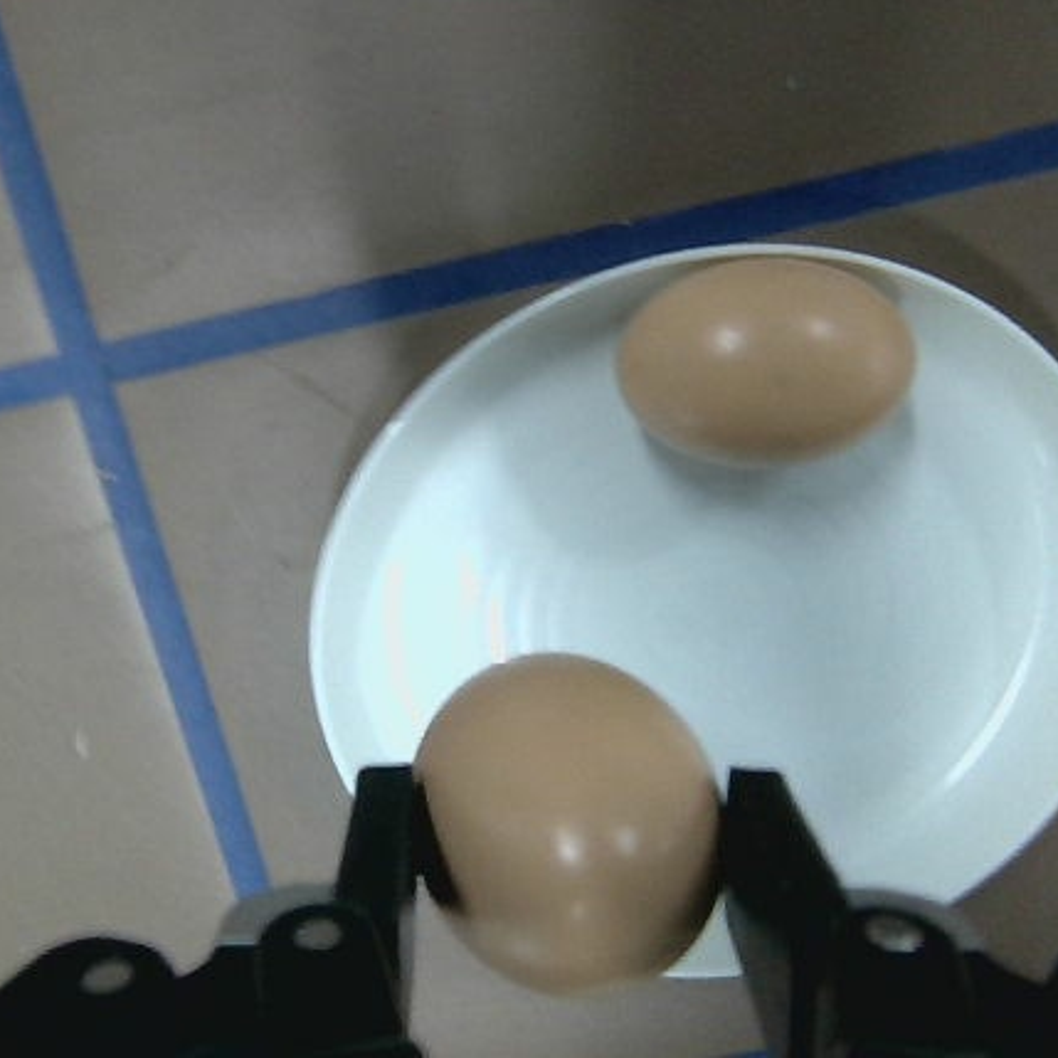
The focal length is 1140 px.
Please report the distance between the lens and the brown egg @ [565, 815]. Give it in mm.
I'd estimate 139 mm.
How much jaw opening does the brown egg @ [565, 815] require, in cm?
3.7 cm wide.
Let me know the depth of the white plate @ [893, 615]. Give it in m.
0.268 m, roughly.
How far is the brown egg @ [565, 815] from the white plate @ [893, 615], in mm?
My estimate is 157 mm.
